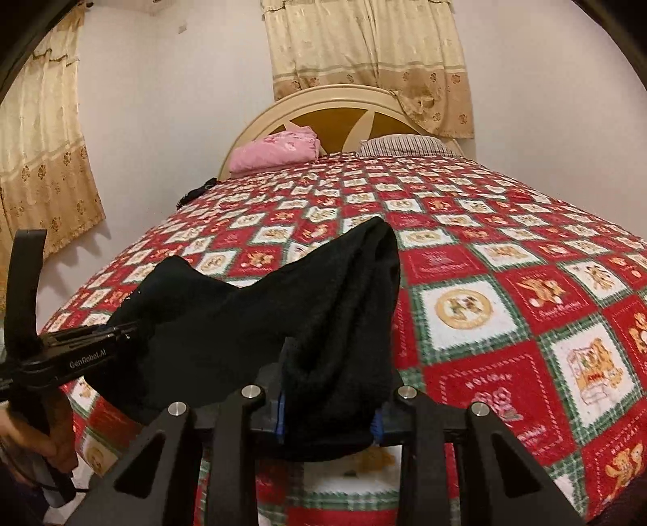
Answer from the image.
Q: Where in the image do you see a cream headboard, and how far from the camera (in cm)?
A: (x=344, y=105), 143 cm
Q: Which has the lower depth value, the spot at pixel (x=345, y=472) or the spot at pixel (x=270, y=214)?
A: the spot at pixel (x=345, y=472)
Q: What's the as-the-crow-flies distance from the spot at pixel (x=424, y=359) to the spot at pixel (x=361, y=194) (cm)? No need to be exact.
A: 56 cm
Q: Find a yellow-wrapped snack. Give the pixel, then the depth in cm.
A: This photo doesn't show any yellow-wrapped snack.
